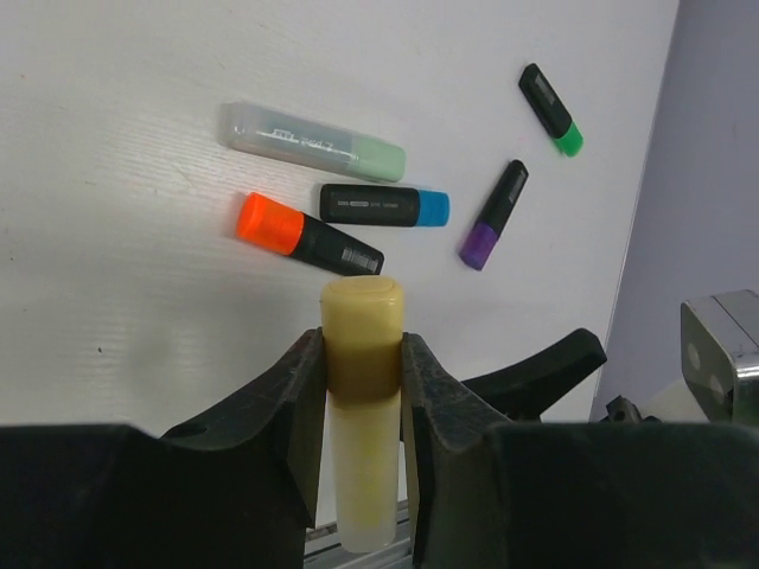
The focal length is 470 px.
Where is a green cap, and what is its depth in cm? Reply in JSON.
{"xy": [381, 160], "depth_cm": 29.4}
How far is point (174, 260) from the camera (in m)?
0.238
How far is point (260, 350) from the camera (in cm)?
28.0
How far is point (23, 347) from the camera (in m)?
0.202
